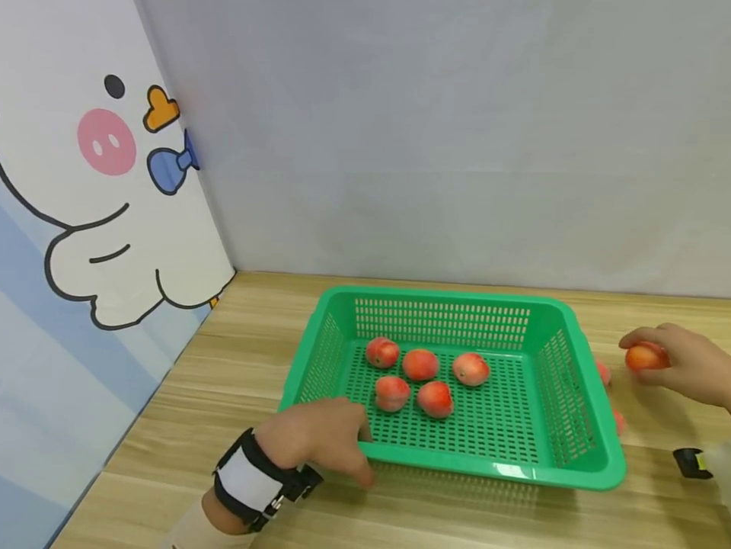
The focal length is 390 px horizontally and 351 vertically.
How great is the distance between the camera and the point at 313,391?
492 millimetres

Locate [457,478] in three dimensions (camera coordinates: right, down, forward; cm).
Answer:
(10.8, 26.7, 46.1)

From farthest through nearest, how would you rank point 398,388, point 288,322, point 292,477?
point 288,322
point 398,388
point 292,477

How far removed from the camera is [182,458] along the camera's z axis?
0.501 meters

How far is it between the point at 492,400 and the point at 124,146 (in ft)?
2.018

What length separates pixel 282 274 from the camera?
2.622ft

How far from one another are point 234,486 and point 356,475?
0.376 ft

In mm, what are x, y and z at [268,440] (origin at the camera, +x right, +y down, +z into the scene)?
(-87, 165, 344)

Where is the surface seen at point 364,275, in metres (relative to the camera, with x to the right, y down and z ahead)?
(-0.002, 0.003, 0.763)

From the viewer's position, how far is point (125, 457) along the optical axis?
0.501 m

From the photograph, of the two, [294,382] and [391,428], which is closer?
[294,382]

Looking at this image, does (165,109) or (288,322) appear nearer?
(165,109)

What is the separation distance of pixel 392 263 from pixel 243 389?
14.05 inches

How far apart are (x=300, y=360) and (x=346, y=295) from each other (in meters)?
0.141

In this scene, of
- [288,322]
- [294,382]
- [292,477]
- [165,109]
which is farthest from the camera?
[288,322]

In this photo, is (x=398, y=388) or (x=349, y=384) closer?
(x=398, y=388)

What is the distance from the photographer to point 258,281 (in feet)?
2.584

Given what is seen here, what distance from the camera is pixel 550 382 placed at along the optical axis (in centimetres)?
50.5

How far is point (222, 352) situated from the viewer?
25.35 inches

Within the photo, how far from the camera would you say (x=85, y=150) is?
445 millimetres

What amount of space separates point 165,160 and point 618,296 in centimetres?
76.0

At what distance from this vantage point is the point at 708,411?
499mm

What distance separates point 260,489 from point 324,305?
285 millimetres
